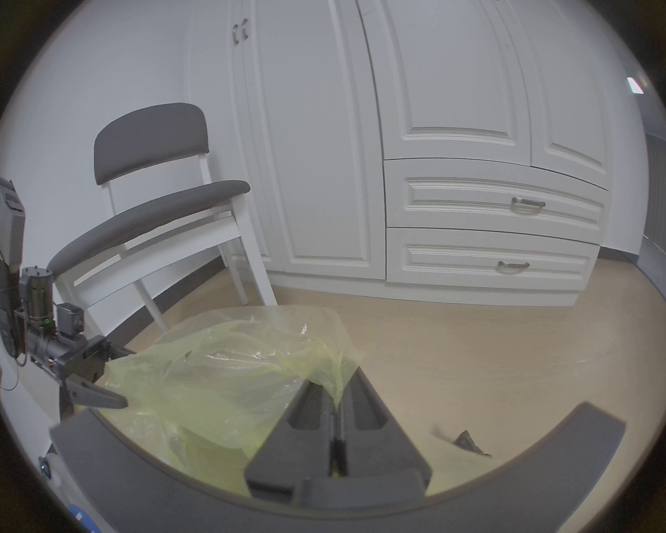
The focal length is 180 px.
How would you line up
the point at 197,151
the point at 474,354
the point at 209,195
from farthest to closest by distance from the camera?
the point at 197,151, the point at 474,354, the point at 209,195

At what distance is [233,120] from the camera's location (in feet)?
1.556

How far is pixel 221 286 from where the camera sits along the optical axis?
2.841 ft

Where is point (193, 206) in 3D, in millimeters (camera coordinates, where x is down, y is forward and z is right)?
(-86, 211, -200)

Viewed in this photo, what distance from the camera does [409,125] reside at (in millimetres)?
345

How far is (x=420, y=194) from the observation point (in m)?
0.417

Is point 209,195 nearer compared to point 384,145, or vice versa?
point 209,195

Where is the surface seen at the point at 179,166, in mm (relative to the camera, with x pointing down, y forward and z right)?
(-526, 681, -806)

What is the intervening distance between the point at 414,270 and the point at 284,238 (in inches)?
18.13

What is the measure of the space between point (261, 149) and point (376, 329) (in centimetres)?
67.7

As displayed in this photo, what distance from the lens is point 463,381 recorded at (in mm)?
311

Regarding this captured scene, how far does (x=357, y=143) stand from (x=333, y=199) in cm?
16.9

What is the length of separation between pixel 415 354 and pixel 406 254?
279 millimetres

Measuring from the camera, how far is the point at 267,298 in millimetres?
359

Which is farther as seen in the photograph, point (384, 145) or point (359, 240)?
point (359, 240)

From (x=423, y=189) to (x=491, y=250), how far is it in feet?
0.859

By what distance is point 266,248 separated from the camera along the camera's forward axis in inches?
27.61

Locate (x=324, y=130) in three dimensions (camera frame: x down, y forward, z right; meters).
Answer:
(-0.369, 0.420, -0.022)

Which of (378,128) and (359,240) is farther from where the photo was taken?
(359,240)

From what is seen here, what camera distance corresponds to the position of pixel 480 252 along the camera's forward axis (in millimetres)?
422

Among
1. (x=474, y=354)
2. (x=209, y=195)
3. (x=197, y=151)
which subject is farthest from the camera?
(x=197, y=151)

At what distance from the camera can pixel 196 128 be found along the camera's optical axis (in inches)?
15.30

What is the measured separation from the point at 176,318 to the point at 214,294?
22.4 cm
